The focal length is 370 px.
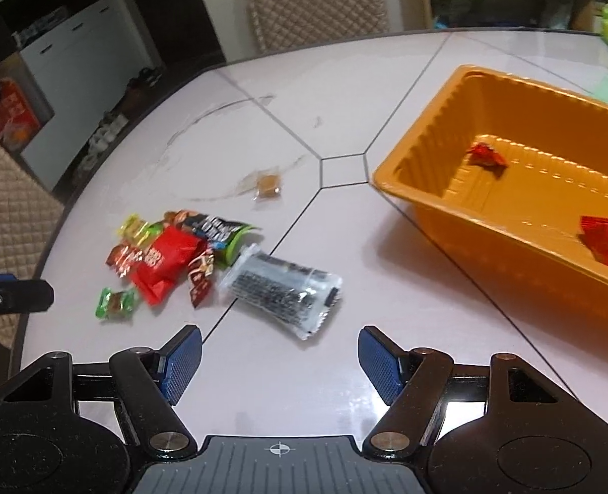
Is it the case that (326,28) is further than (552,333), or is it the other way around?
(326,28)

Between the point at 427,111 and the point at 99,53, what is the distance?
2.780m

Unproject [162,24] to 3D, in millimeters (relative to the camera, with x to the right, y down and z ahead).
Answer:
(-1142, -1850, 2565)

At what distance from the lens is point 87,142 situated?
6.996 ft

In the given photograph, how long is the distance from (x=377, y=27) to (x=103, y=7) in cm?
235.6

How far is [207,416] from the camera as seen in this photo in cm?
23.3

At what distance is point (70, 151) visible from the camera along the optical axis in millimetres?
1974

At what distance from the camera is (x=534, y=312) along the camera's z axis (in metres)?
0.226

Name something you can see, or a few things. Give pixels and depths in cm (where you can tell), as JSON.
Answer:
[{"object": "dark clear packet", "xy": [282, 290]}, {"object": "lone brown candy", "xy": [267, 186], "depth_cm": 35.2}, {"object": "orange tray", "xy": [506, 237], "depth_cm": 19.5}, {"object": "green-ended candy", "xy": [116, 303], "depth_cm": 29.3}, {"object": "big red packet", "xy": [163, 259], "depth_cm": 30.0}]

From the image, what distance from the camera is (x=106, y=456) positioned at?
0.157ft

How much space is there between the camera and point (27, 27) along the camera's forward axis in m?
1.559

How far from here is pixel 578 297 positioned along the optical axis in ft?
0.686

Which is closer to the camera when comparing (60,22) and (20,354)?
(20,354)

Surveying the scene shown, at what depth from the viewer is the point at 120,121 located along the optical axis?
7.432 ft

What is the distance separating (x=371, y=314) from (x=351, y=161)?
173mm

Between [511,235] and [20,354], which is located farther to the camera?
[20,354]

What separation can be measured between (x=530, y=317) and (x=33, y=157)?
229.7 centimetres

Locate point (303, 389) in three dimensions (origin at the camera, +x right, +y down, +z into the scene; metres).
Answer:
(0.000, 0.093, 0.234)
